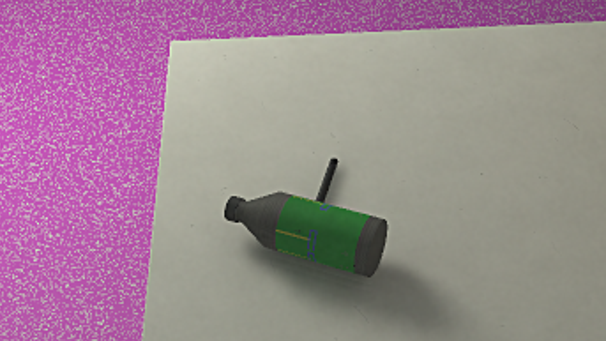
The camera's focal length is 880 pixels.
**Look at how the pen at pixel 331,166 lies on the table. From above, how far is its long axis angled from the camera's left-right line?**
76°

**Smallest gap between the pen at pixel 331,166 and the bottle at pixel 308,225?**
0.6 in

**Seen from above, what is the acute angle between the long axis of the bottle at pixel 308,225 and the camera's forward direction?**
65°

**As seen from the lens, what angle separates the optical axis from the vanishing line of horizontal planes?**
37°

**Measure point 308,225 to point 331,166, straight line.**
7.1 in

